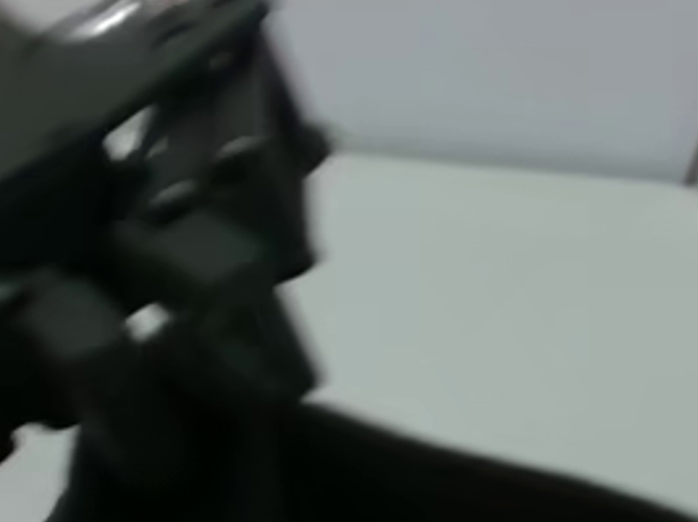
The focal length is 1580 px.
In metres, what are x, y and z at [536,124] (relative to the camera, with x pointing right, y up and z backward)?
(0.098, 0.071, -0.831)

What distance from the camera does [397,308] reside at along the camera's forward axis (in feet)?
2.333

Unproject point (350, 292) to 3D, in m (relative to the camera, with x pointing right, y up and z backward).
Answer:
(0.001, -0.014, -0.716)

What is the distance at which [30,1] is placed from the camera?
2.471 ft

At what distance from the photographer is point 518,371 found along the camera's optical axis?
68.8 centimetres

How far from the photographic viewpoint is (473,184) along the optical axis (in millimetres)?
818

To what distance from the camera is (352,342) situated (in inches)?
26.91

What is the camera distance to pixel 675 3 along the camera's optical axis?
2.631 feet

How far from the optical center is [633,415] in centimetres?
67.8

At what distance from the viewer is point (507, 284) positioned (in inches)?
29.35

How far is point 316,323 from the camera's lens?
0.689 m

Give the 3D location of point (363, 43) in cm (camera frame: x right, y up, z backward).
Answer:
(0.7, 10.6, -78.9)
